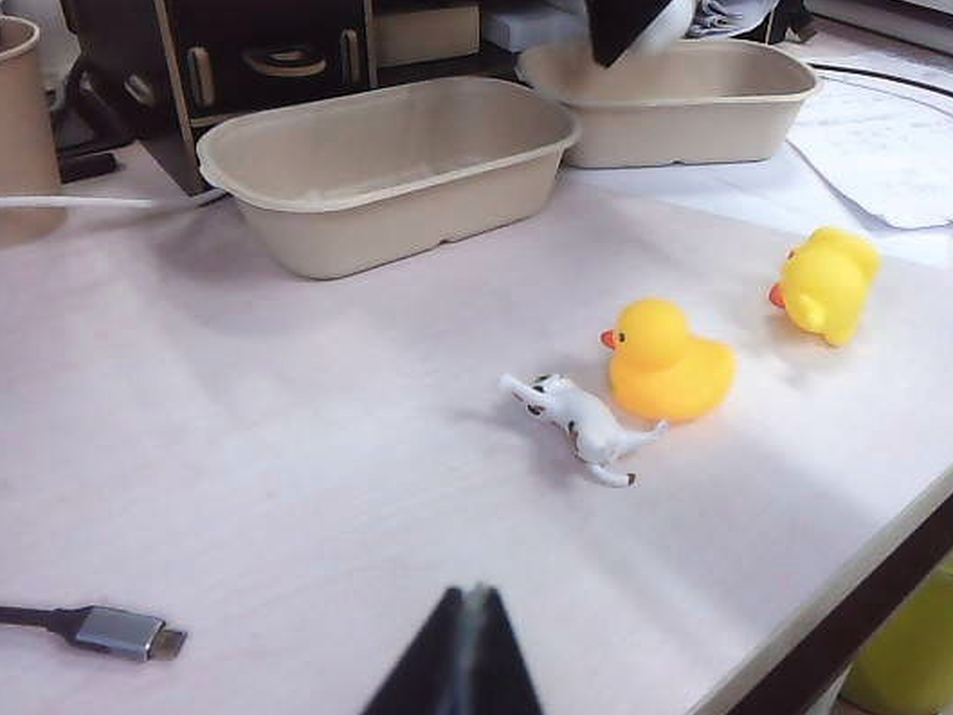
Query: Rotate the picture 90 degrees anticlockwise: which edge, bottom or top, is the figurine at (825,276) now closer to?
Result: top
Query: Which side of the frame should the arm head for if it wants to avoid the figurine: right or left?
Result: left
